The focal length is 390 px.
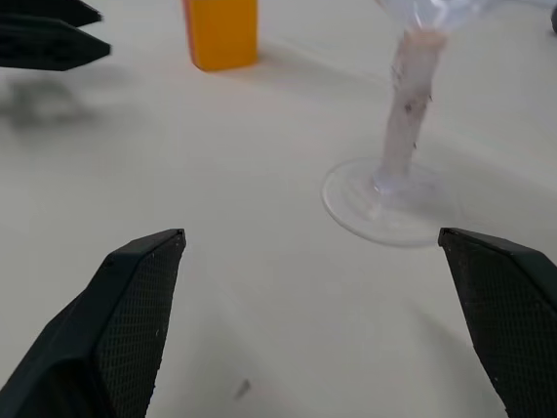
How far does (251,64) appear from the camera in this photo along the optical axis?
0.33m

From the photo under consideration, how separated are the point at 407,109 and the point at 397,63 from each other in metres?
0.02

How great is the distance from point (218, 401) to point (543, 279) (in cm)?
8.9

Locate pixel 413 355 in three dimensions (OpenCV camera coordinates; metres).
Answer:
(0.043, 0.047, 0.124)

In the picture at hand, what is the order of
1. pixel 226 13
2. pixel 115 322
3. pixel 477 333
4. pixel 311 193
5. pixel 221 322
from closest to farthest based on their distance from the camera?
pixel 115 322, pixel 477 333, pixel 221 322, pixel 311 193, pixel 226 13

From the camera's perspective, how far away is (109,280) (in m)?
0.07

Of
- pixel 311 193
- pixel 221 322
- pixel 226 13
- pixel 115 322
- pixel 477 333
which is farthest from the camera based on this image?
pixel 226 13

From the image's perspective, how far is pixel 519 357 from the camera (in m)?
0.07

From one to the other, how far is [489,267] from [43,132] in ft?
0.81

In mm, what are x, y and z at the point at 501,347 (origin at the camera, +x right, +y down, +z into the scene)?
(44, 27, 76)

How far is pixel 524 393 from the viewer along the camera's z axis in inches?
2.74

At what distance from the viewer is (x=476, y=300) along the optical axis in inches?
3.38

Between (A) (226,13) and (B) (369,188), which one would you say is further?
(A) (226,13)

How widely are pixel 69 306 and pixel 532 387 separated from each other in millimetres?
81

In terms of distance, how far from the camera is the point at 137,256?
0.07 m

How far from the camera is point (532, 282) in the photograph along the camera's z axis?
69 millimetres

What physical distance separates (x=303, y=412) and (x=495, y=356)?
0.194ft

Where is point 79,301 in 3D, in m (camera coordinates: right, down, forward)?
(-0.033, 0.016, 0.064)

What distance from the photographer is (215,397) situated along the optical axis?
11.3 cm

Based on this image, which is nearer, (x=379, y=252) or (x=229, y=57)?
(x=379, y=252)

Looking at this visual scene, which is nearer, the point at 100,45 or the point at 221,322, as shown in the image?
the point at 221,322

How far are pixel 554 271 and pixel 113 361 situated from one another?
79 mm

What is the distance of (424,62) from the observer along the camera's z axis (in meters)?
0.14
